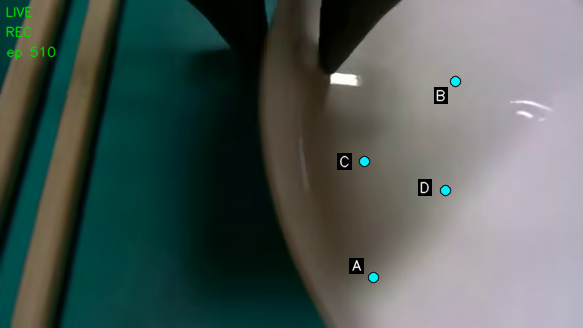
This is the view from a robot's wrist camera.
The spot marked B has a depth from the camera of 0.10 meters.
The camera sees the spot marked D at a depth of 0.09 meters.
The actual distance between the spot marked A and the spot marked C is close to 0.03 meters.
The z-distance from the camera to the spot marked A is 0.09 meters.
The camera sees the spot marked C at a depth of 0.09 meters.
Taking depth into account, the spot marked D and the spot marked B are 0.04 meters apart.
